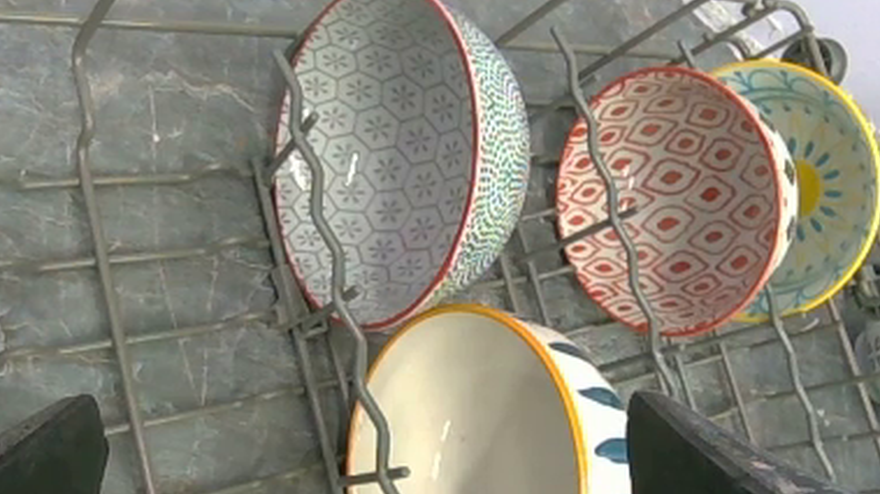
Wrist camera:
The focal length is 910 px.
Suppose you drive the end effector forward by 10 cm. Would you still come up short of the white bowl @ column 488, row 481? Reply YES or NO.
NO
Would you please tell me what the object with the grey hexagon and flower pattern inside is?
It is a bowl with a red rim.
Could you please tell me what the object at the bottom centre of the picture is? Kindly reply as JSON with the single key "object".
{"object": "bowl"}
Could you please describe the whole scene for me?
Four colourfully decorated bowls are resting in a metal wire rack, tilted on their sides. A grey, marbled surface shows beneath the rack. Dark gripper fingers are visible at the lower left and lower right edges.
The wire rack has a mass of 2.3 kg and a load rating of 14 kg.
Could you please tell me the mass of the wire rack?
The wire rack has a mass of 2.3 kg.
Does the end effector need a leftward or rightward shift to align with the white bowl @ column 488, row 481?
right
